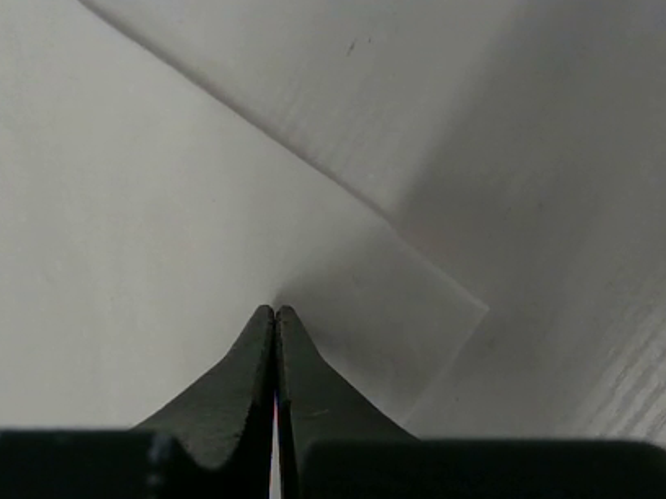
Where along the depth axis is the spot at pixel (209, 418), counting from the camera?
~8.3 centimeters
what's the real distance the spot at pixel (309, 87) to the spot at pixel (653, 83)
~6.8 centimeters
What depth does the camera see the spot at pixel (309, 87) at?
~14.3 centimeters
